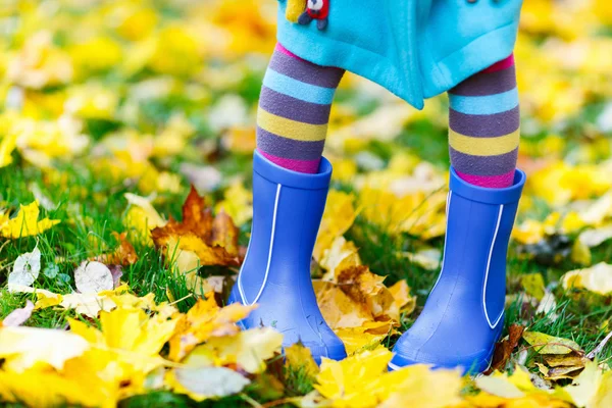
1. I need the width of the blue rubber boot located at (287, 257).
I'd say 0.073 metres.
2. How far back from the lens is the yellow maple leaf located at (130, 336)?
About 1.025 metres.
